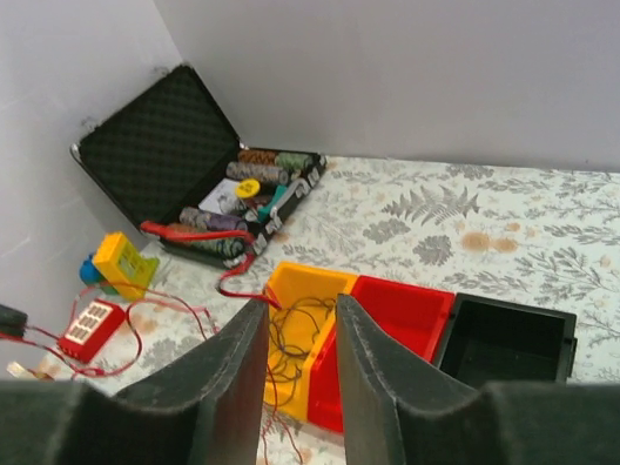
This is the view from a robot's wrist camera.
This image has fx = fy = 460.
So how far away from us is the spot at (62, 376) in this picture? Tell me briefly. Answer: Maybe 71.3cm.
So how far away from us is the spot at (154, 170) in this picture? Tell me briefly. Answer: Maybe 86.5cm.
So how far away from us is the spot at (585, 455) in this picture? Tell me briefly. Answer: Maybe 3.0cm.
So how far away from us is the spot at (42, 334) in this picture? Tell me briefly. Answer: Maybe 81.3cm.
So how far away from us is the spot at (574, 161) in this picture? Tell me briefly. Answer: Maybe 71.5cm.
